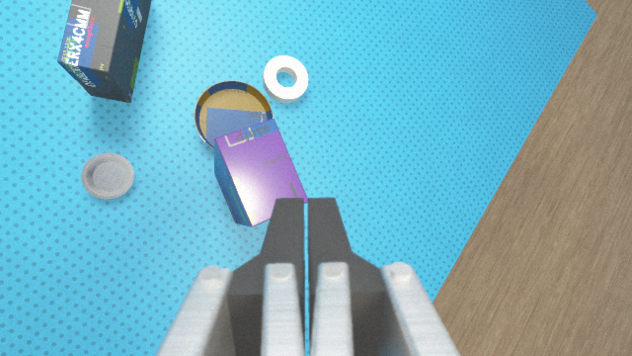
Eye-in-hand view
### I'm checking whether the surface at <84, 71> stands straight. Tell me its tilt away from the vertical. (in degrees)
1

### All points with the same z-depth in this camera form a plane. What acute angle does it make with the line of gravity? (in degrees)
72

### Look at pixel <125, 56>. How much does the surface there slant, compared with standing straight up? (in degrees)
0

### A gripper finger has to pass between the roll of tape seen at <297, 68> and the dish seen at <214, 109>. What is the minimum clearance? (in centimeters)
1.3

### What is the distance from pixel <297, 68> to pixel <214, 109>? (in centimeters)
13.6

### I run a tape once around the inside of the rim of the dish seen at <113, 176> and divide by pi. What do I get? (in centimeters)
5.1

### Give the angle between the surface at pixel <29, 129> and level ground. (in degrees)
0

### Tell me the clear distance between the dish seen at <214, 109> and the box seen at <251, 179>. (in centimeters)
0.7

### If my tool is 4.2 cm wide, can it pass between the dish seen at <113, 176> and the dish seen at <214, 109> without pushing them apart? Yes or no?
yes

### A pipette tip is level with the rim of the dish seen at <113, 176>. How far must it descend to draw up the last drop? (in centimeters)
0.8

